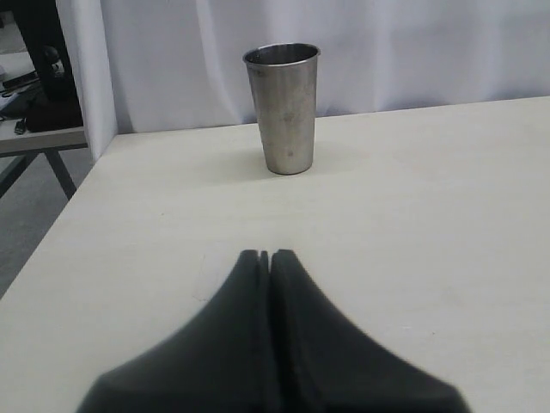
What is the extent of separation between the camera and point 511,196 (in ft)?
1.504

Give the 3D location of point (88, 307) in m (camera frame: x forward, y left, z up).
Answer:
(0.380, 0.165, -0.107)

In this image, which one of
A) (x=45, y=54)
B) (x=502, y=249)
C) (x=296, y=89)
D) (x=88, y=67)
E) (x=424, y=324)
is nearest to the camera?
(x=424, y=324)

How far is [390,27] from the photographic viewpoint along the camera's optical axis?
0.620 meters

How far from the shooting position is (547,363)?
0.955 feet

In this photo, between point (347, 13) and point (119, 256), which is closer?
point (119, 256)

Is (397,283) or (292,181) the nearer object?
(397,283)

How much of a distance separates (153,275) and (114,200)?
6.43 inches

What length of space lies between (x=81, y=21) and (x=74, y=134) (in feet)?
0.733

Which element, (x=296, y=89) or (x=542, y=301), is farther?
(x=296, y=89)

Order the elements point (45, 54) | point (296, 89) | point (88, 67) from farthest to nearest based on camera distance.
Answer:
point (45, 54) > point (88, 67) > point (296, 89)

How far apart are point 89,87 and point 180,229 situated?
29.1 cm

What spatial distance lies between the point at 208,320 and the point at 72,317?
0.345 m

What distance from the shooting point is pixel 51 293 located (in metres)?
0.400

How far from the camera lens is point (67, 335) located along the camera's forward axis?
1.162ft

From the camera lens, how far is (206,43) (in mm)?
624

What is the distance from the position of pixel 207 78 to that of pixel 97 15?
0.557ft

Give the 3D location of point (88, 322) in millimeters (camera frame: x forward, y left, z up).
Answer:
(365, 158, -115)

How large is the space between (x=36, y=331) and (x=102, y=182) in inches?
9.80

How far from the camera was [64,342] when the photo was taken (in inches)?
13.75

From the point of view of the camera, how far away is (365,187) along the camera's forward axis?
19.69 inches

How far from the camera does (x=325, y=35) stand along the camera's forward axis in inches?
24.56

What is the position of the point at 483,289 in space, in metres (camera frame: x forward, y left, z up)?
(0.353, -0.174, -0.085)
